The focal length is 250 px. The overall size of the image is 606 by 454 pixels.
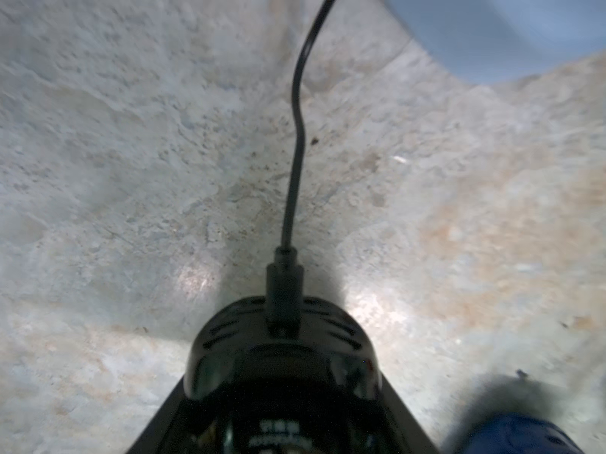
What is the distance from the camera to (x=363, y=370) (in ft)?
0.237

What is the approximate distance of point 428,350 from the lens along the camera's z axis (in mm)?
118

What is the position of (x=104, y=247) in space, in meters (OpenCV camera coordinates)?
(-0.075, 0.007, 0.090)

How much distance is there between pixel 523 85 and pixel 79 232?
0.163 meters

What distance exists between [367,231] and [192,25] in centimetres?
8.7

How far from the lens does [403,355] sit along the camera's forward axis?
11.8cm

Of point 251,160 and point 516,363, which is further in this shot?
point 516,363

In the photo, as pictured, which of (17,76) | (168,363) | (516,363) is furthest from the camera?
(516,363)

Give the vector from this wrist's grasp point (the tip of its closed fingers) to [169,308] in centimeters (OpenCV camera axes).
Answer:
(-4.7, -2.2, 0.4)

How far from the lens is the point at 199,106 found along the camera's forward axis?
0.270ft

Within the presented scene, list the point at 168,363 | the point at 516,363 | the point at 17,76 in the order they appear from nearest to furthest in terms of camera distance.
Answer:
the point at 17,76
the point at 168,363
the point at 516,363

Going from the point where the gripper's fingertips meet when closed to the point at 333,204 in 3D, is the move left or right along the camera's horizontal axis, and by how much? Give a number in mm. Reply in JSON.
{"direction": "right", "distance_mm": 19}

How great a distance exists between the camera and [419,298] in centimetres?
11.1

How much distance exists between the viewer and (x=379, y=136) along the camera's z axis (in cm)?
9.2

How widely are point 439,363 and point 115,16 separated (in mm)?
174

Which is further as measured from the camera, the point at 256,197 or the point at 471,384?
the point at 471,384

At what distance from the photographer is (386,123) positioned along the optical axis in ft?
0.298

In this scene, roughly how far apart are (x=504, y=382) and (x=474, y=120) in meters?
0.115

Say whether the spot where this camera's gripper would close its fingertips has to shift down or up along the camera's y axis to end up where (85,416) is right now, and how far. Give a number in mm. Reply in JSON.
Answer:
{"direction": "down", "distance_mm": 30}

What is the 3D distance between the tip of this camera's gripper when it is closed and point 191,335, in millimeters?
41

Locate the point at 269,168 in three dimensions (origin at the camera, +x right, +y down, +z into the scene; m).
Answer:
(-0.013, -0.019, 0.090)

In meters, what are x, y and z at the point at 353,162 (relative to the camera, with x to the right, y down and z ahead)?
(0.017, -0.021, 0.093)

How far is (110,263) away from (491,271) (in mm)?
152

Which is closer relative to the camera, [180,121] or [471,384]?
[180,121]

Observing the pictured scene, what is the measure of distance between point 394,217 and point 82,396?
6.01 inches

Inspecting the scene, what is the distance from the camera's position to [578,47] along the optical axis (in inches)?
2.51

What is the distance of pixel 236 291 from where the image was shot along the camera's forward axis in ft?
0.328
